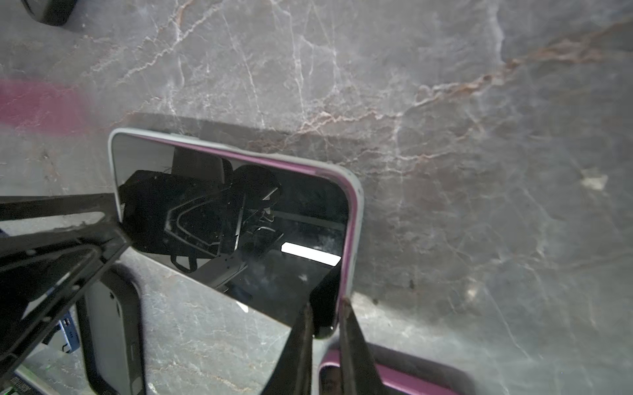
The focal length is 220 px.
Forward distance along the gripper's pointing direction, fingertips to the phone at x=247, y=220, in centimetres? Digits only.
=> 3.3
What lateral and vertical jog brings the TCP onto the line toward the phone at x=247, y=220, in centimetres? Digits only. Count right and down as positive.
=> -3.7, -2.4
